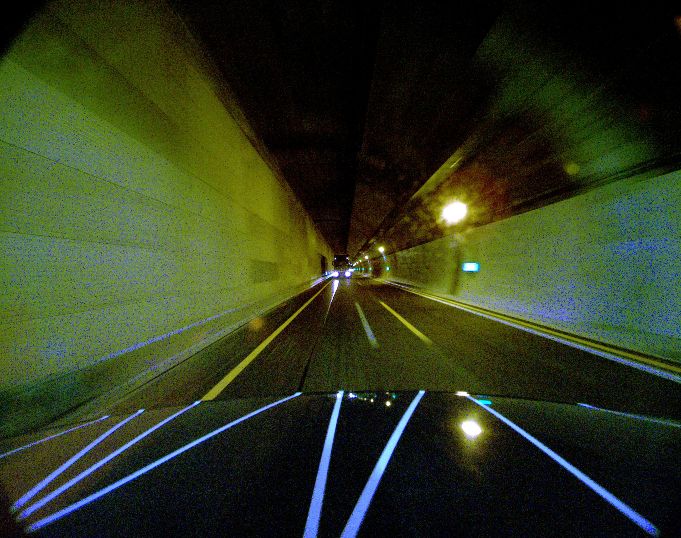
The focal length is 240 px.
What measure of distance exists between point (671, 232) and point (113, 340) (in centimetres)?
994

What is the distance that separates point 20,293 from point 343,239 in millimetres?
49614

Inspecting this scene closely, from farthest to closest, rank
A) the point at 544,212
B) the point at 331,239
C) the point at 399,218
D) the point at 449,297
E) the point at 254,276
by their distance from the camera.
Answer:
the point at 331,239, the point at 399,218, the point at 449,297, the point at 254,276, the point at 544,212

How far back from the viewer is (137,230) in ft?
14.4

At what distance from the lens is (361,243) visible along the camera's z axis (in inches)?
1617

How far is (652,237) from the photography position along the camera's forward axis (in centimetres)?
467

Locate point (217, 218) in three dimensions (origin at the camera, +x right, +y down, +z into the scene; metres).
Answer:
(-3.79, -1.61, 7.31)

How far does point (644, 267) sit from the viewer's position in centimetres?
476

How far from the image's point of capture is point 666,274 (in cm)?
454

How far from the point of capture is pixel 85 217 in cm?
351

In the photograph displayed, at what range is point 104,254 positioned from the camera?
12.3 feet

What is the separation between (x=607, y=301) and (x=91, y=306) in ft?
31.1

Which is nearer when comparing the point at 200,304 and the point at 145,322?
the point at 145,322

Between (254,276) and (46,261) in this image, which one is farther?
(254,276)

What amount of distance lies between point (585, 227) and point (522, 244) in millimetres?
1974

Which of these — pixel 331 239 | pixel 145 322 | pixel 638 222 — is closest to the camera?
pixel 145 322

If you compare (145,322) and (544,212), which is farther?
(544,212)

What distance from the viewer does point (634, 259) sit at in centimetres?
485

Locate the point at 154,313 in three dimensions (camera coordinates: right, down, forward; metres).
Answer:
(-3.66, 0.80, 4.67)

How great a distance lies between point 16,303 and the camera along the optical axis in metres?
2.72

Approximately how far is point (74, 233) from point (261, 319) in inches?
219

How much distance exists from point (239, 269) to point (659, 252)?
10.6 m

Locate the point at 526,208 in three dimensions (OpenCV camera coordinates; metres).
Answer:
(5.33, -1.82, 6.90)
